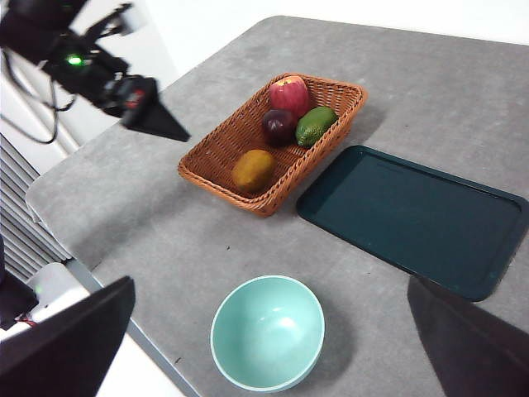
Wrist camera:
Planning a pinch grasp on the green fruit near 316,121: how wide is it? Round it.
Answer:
Roughly 4 cm
